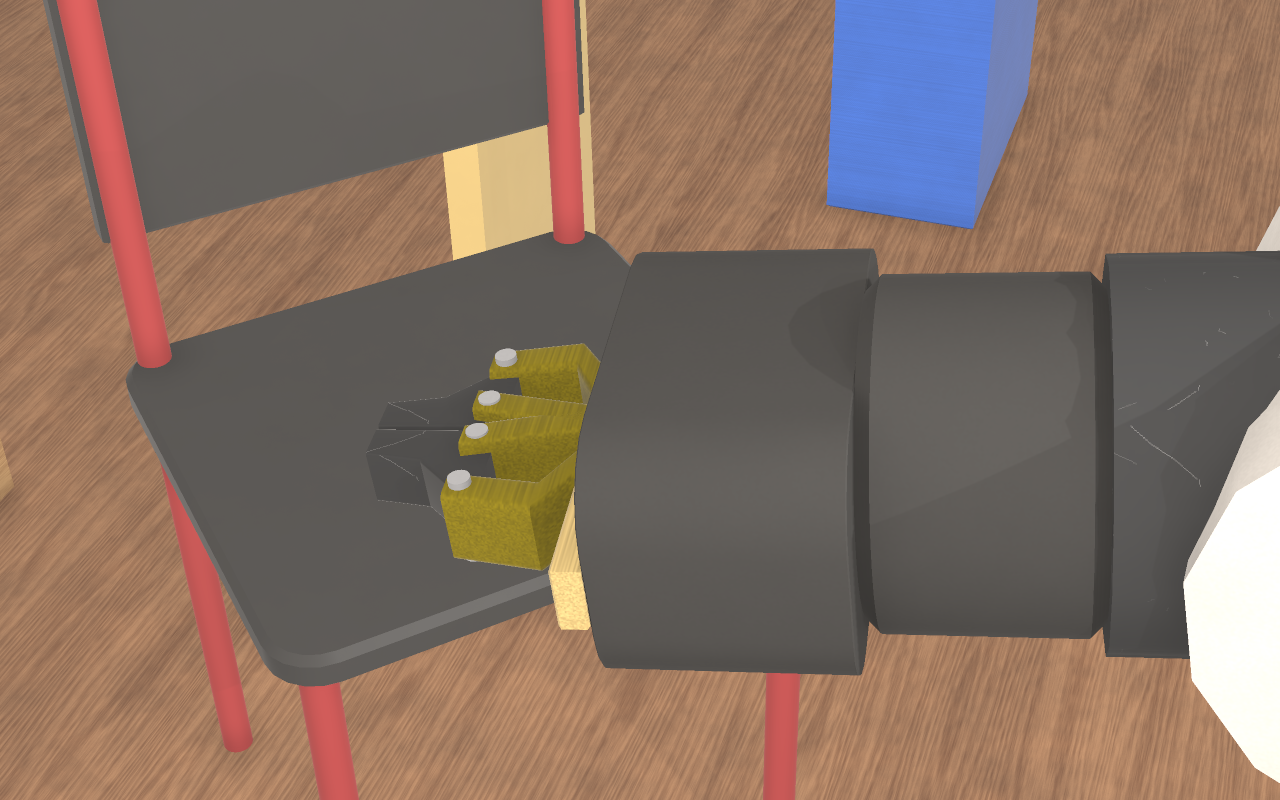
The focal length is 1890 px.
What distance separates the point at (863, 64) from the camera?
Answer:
about 2.45 m
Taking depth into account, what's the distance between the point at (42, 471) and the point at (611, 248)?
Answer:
about 0.86 m
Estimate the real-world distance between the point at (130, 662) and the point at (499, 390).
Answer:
about 1.64 m
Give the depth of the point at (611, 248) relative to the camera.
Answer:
about 1.68 m
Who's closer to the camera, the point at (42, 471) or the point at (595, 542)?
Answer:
the point at (595, 542)
